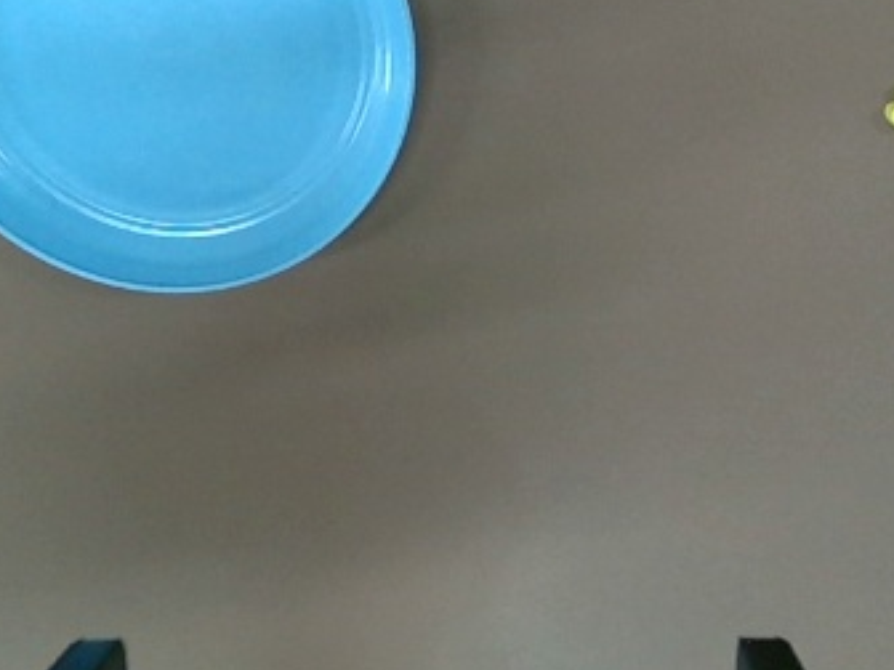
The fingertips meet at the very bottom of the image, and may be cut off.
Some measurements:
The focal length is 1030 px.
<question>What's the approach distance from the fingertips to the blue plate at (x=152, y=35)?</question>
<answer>approximately 10.2 in</answer>
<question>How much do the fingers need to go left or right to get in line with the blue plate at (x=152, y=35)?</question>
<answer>left: 5.1 in</answer>
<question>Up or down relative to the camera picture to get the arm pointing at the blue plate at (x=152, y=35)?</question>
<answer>up</answer>
